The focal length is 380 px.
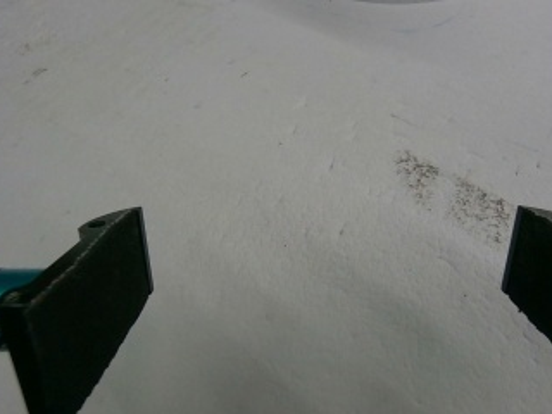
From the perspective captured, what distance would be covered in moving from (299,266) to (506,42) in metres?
0.174

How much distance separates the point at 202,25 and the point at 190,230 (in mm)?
151

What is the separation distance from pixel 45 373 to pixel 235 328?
7.7cm

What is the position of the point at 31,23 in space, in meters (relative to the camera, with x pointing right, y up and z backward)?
(-0.168, 0.127, -0.260)

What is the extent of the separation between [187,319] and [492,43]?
0.686ft

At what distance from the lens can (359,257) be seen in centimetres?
14.0

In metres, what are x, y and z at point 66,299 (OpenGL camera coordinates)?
(-0.035, -0.016, -0.064)

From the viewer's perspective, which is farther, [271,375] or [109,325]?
[271,375]

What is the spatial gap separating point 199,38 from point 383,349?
0.202 meters

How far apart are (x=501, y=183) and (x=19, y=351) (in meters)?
0.165

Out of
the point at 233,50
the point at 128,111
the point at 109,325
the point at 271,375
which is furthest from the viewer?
the point at 233,50

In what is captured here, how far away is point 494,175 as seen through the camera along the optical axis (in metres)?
0.154

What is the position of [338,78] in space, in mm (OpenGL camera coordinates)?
(33, 68, -197)

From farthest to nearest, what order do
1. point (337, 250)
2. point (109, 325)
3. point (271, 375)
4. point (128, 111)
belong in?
point (128, 111) > point (337, 250) > point (271, 375) > point (109, 325)

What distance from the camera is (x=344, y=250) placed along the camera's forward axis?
0.142 m

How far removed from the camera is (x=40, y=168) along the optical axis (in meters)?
0.183

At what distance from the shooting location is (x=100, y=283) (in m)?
0.074

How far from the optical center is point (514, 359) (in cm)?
11.5

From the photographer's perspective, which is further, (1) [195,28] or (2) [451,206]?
(1) [195,28]

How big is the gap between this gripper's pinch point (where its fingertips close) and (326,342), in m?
0.041

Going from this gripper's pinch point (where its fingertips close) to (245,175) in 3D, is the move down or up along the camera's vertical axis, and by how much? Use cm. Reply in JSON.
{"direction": "up", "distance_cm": 2.1}

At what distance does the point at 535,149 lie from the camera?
0.159 metres

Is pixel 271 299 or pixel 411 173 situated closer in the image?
pixel 271 299

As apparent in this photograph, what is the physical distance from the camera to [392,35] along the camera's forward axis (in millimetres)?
213

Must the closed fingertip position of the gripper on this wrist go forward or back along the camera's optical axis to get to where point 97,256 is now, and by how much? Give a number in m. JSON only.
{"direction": "back", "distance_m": 0.039}

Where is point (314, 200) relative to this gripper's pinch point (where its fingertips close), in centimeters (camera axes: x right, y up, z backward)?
(0.4, 0.9, -4.4)

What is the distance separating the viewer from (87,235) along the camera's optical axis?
0.255ft
